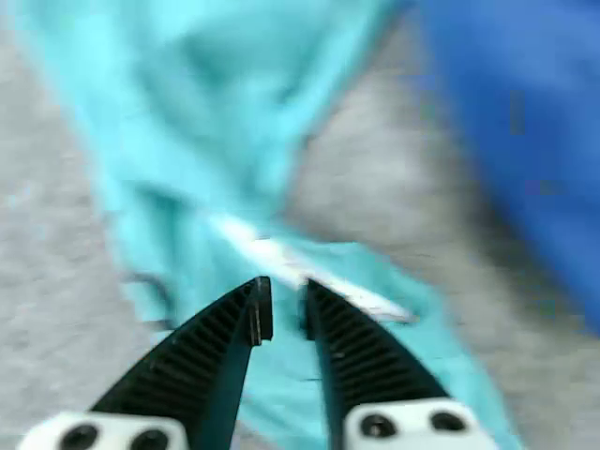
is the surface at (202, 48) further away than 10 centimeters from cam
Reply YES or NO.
YES
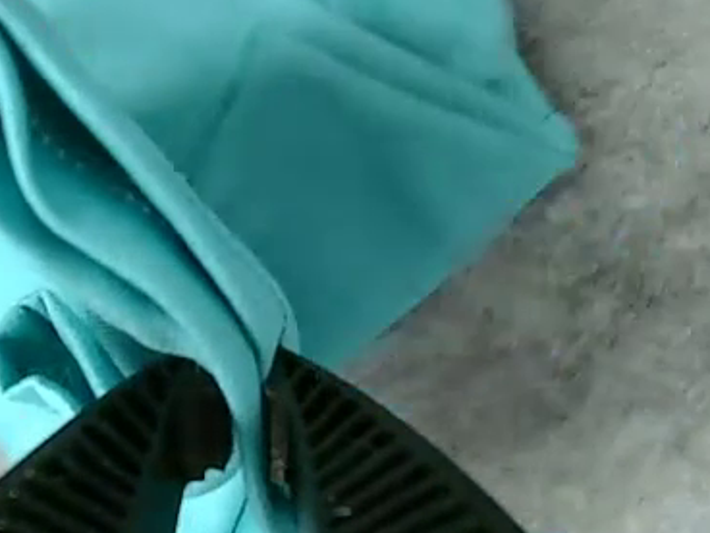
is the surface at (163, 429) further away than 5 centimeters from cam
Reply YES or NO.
YES
